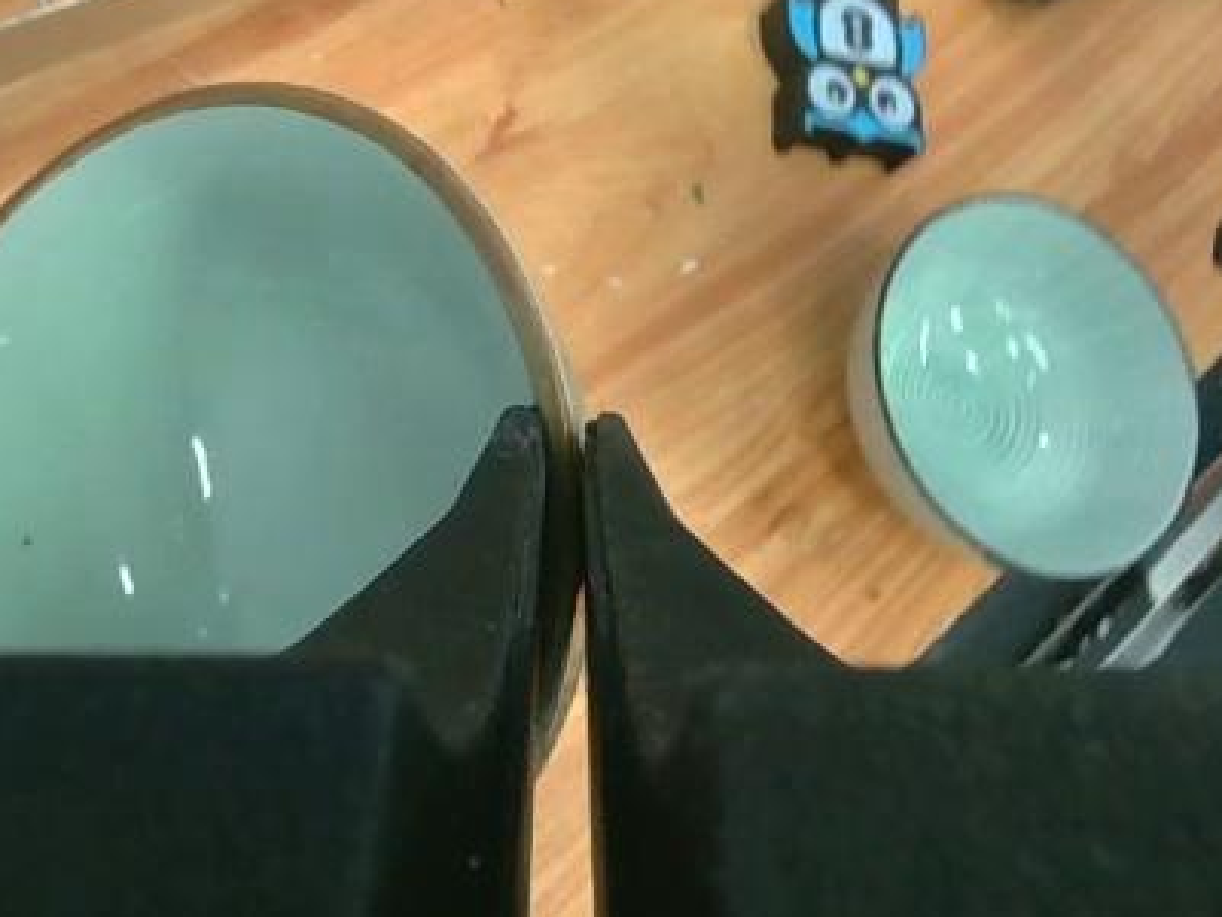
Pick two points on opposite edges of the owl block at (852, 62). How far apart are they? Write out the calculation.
Physical size ~ 5.3 cm
Edge pixels: (772, 62), (924, 62)
Apparent size = 924 - 772 = 152 px
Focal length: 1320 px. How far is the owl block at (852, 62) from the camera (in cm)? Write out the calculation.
Depth = focal length * physical size / apparent size = 1320 * 5.3 / 152 = 46.0 cm
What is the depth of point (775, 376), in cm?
41.1
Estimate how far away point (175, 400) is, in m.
0.192
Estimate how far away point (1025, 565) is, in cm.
35.1
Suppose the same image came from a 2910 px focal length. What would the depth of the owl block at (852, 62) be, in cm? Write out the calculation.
Depth = focal length * physical size / apparent size = 2910 * 5.3 / 152 = 101.5 cm
